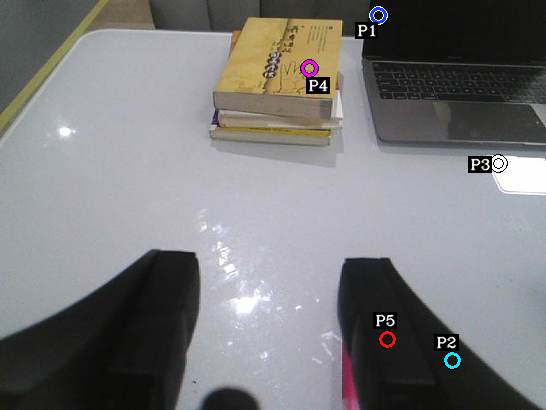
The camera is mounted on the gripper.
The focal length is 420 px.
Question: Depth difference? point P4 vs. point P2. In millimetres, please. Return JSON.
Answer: {"result_mm": 460}

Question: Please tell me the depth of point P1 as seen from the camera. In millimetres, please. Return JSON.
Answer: {"result_mm": 638}

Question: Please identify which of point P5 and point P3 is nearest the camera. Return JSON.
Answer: {"result": "point P5"}

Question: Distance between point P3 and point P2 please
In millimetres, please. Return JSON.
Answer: {"result_mm": 503}

